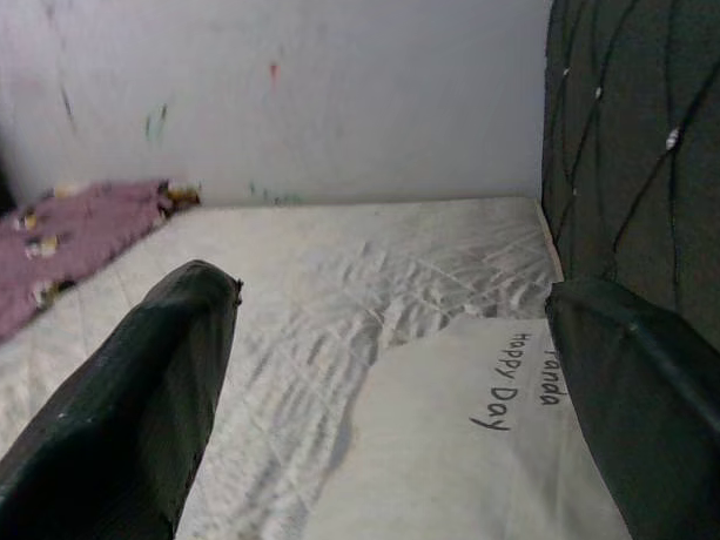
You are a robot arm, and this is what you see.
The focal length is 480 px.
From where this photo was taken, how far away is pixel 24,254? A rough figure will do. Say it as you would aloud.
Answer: one hundred twenty-seven centimetres
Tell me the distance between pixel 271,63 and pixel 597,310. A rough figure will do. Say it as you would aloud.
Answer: one hundred thirty-one centimetres
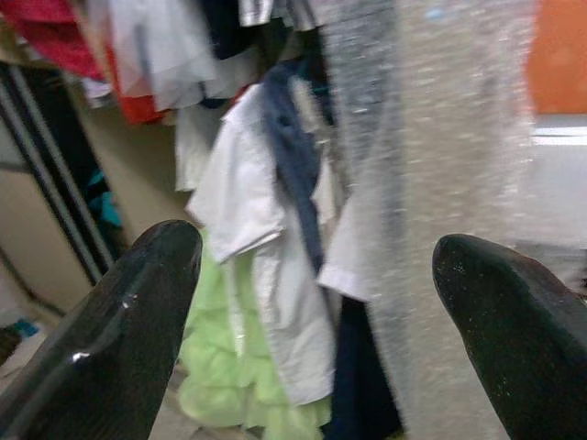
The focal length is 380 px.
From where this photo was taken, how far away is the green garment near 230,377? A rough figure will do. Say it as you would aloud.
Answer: seventy centimetres
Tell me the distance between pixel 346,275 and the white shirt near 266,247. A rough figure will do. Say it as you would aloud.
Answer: fifteen centimetres
